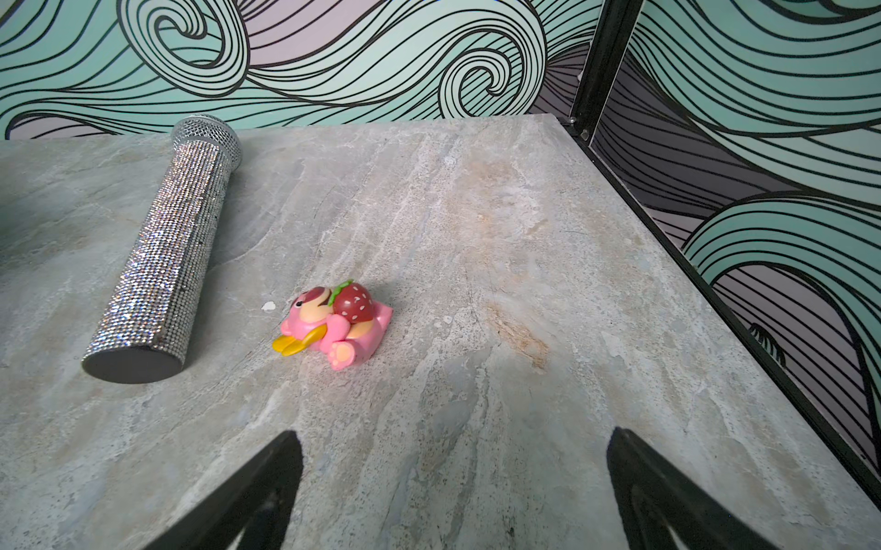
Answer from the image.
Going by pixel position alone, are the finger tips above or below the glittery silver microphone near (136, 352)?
Below.
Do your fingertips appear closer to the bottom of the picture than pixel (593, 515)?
No.
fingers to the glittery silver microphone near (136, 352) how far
Around 0.175 meters.
